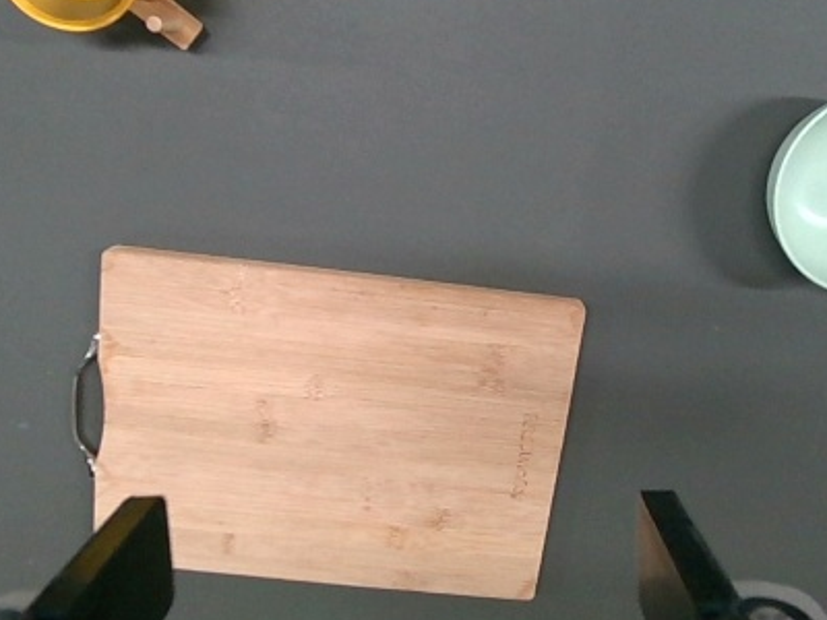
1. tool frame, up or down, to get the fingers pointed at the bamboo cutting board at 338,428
down
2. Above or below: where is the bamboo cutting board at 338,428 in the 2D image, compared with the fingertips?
above
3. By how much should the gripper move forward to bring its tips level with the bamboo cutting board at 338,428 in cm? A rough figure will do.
40 centimetres
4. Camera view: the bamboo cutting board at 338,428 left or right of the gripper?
left
